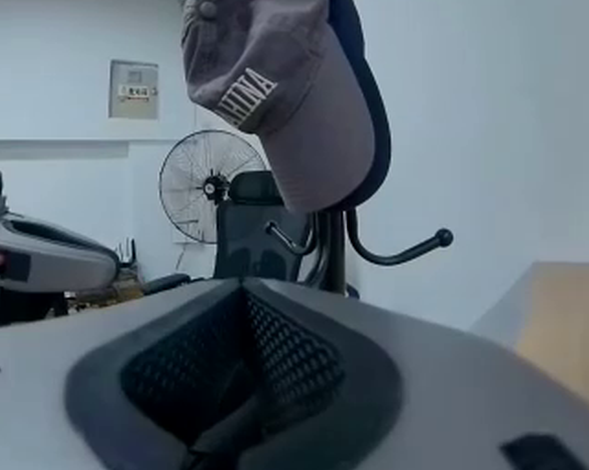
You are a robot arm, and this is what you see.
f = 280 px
* **the cap at column 283, row 79 depth from viewpoint:** 0.2 m
* **the surface at column 118, row 57 depth from viewpoint:** 1.7 m
* **the surface at column 127, row 11 depth from viewpoint:** 1.6 m
* **the surface at column 393, row 281 depth from viewpoint:** 1.4 m
